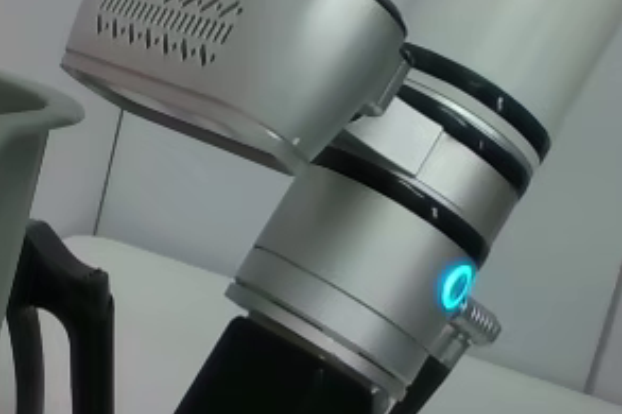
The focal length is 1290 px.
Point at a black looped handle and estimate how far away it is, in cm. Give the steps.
Pixel: (54, 281)
Edges: (15, 363), (113, 363)
Apparent size = 113 - 15 = 98 px
Real size ≈ 4.0 cm
Depth = focal length · real size / apparent size = 1290 · 4.0 / 98 = 52.7 cm
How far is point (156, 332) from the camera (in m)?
0.801
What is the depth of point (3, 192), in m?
0.313
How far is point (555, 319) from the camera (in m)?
0.910
